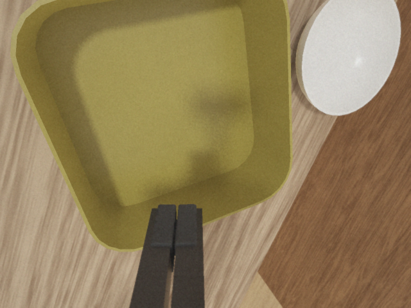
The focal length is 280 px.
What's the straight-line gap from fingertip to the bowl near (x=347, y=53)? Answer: 35.2 centimeters
